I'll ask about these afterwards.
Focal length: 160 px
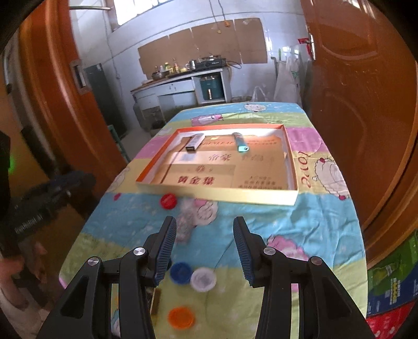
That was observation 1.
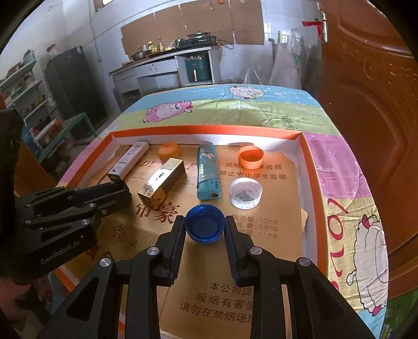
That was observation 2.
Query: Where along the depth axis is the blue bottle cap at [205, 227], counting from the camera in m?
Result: Estimated at 0.118 m.
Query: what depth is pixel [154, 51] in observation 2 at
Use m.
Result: That's 1.345 m.
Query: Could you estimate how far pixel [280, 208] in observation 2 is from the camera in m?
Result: It's about 0.136 m away.
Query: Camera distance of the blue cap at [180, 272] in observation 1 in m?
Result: Maybe 0.184 m.
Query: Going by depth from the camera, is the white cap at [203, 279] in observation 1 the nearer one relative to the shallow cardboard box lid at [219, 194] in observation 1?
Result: Yes.
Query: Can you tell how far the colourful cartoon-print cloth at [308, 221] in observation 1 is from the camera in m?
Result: The depth is 0.198 m.
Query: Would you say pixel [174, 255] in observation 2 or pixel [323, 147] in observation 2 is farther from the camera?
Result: That's pixel [323, 147] in observation 2.
